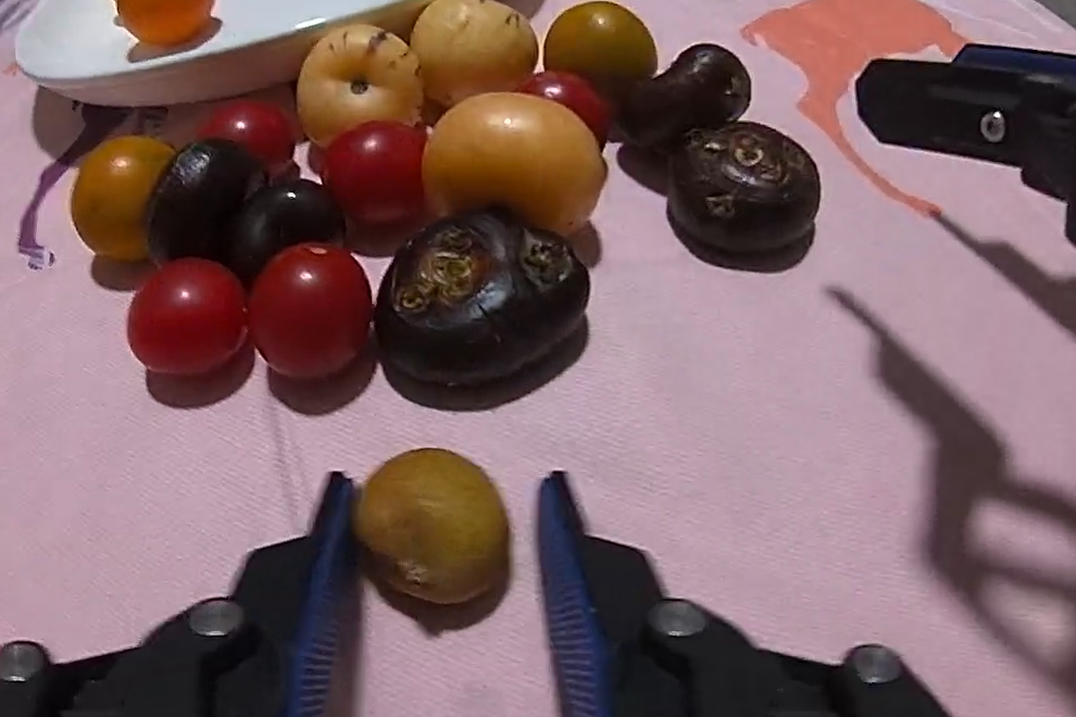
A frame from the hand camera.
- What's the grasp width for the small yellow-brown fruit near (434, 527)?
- Roughly 0.027 m
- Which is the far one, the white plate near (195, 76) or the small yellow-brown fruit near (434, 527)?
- The white plate
